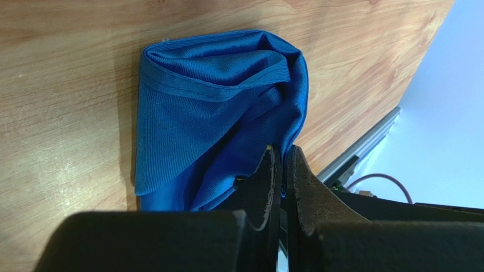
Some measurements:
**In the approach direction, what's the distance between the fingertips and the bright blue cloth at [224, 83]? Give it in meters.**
0.014

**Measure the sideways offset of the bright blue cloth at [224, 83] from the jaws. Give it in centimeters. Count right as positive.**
-2.5

